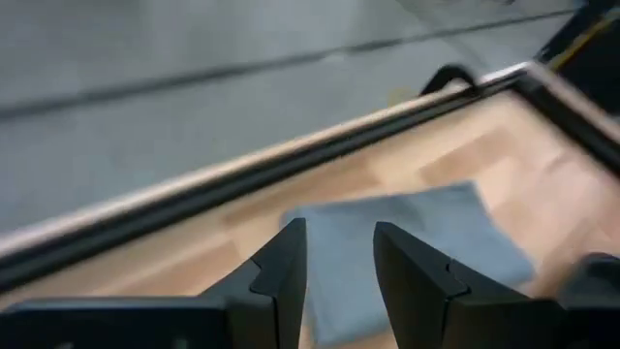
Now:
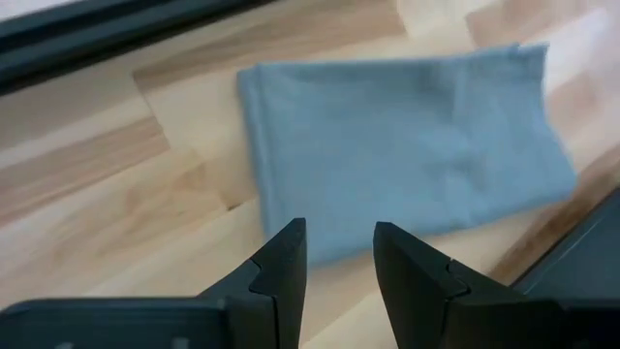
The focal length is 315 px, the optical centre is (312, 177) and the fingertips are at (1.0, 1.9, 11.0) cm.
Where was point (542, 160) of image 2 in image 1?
[499, 252]
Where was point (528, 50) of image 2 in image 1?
[461, 184]
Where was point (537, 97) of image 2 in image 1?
[481, 211]
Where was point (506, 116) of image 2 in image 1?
[463, 225]
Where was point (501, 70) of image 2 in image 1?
[449, 197]
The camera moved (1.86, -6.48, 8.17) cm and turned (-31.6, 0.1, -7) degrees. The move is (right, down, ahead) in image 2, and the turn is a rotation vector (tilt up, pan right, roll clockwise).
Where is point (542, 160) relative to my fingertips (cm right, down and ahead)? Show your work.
Same point in image 1: (499, 252)
Lens distortion: small
Corrected for the turn = (499, 252) rotated by (31.6, -0.1, 7) degrees = (499, 97)
Disparity in y = 97 - 160 = -63 px
Pixels from centre = 97 - 177 = -80 px
Depth = (focal length * move down - pixels from centre * move ahead) / disparity = (315 * (-6.48) - (-80) * 8.17) / (-63) = (-2041.2 - (-653.6)) / (-63) = -1387.6 / (-63) = 22.0 cm
Right of the camera: about 16.2 cm
Down from the camera: about -1.2 cm
From the fingertips = (right, down, depth) - fingertips = (16.2, -1.2, 22.0) - (1.0, 1.9, 11.0) = (15.2, -3.1, 11.0) cm
Between the fingers? no
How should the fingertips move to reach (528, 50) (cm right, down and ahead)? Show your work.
Same point in image 1: (461, 184)
Lens distortion: small
Corrected for the turn = (461, 184) rotated by (31.6, -0.1, 7) degrees = (490, 16)
Disparity in x = 490 - 528 = -38 px
Pixels from centre = 490 - 312 = 178 px
Depth = (focal length * move right - pixels from centre * move ahead) / disparity = (315 * 1.86 - 178 * 8.17) / (-38) = (585.9 - 1454.26) / (-38) = -868.36 / (-38) = 22.9 cm
Right of the camera: about 15.9 cm
Down from the camera: about -9.4 cm
From the fingertips = (right, down, depth) - fingertips = (15.9, -9.4, 22.9) - (1.0, 1.9, 11.0) = (14.9, -11.3, 11.9) cm
Between the fingers? no
